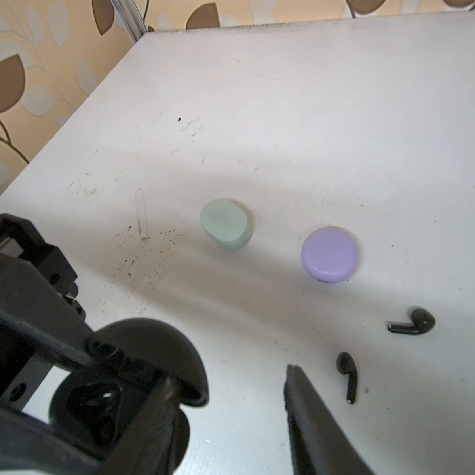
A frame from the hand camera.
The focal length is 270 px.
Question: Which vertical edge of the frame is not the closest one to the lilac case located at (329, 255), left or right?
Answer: left

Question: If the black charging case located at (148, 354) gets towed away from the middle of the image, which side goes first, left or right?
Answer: left

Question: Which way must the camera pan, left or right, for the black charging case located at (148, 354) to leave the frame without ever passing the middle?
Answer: right

